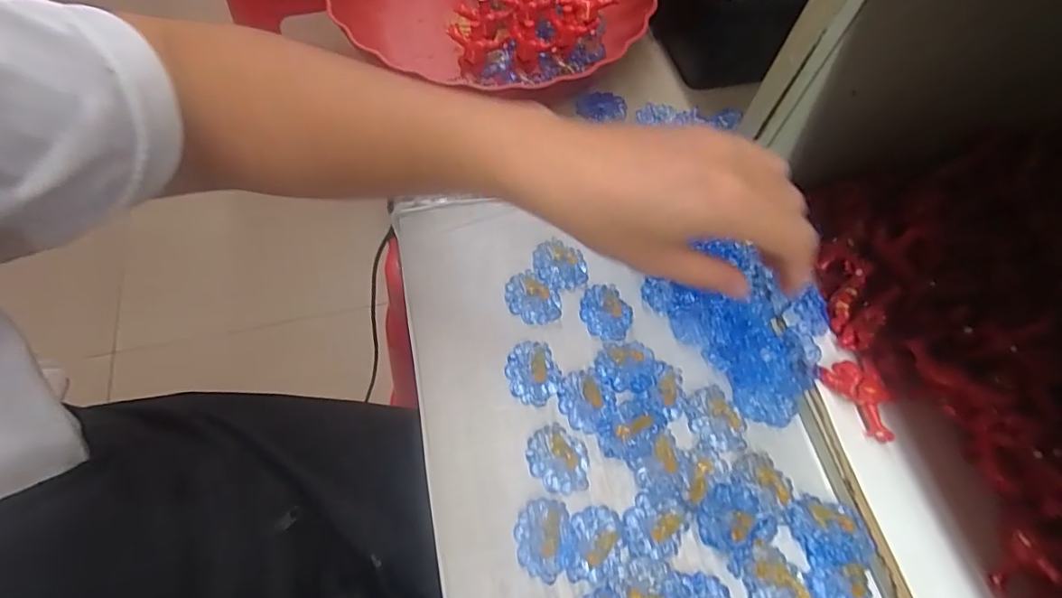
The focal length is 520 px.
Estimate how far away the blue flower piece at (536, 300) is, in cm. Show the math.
Opposite edges: (509, 279), (558, 319)
Real size ≈ 4.0 cm
Size in the image = √((558 - 509)² + (319 - 279)²) = 63 px
Distance from the camera = focal length × real size / size in the image = 520 × 4.0 / 63 = 33.0 cm
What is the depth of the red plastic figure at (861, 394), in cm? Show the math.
Opposite edges: (830, 365), (894, 439)
Real size ≈ 5.4 cm
Size in the image = √((894 - 830)² + (439 - 365)²) = 98 px
Distance from the camera = focal length × real size / size in the image = 520 × 5.4 / 98 = 28.7 cm
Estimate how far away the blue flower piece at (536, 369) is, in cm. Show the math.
Opposite edges: (532, 341), (532, 405)
Real size ≈ 3.8 cm
Size in the image = 405 - 341 = 64 px
Distance from the camera = focal length × real size / size in the image = 520 × 3.8 / 64 = 30.9 cm
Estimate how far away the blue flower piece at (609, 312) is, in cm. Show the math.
Opposite edges: (605, 284), (605, 341)
Real size ≈ 3.6 cm
Size in the image = 341 - 284 = 57 px
Distance from the camera = focal length × real size / size in the image = 520 × 3.6 / 57 = 32.8 cm
